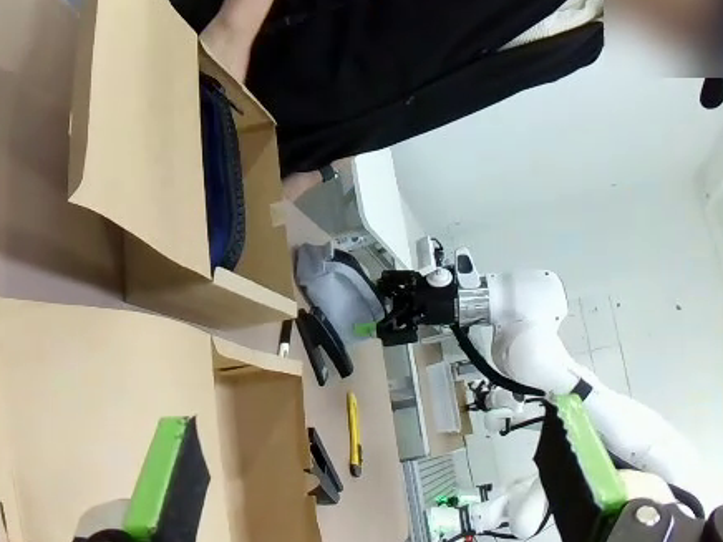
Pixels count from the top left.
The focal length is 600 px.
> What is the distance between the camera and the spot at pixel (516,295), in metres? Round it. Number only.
0.9
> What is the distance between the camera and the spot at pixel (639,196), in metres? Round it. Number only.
3.8
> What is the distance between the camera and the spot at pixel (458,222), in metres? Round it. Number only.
4.0
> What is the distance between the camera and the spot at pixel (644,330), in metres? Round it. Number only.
3.5
